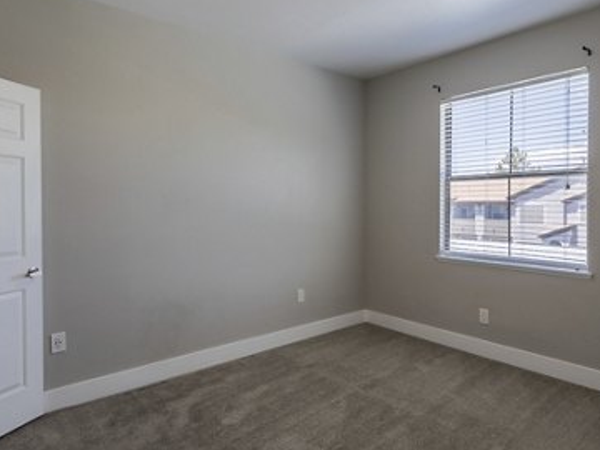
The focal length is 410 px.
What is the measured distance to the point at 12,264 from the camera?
229cm

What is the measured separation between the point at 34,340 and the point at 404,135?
3405mm

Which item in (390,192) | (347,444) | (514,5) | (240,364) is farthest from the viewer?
(390,192)

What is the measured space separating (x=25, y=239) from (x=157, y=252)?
0.85 m

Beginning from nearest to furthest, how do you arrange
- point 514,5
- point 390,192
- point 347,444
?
point 347,444, point 514,5, point 390,192

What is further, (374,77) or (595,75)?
(374,77)

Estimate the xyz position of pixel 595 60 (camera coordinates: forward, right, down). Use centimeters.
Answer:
(277, 202, -113)

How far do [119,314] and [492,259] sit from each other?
2931mm

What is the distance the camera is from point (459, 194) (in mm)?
3670

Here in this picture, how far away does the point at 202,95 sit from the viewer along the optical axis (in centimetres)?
317

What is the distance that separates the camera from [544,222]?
10.2 feet

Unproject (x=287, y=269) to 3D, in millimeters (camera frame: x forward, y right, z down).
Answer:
(3824, -120, 405)

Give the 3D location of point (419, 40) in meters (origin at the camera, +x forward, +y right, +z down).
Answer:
(3.30, 0.97, -1.51)

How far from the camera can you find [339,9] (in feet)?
9.10

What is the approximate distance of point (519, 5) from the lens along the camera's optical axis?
2710 mm

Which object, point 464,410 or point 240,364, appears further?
point 240,364

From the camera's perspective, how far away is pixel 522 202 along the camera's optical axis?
3.25 m

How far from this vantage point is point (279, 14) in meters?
2.85

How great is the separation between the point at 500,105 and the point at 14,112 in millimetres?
3440

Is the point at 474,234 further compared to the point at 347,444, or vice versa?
the point at 474,234

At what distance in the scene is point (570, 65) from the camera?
2.88 m

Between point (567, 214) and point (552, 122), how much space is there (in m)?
0.69

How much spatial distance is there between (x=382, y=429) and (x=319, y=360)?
105 cm
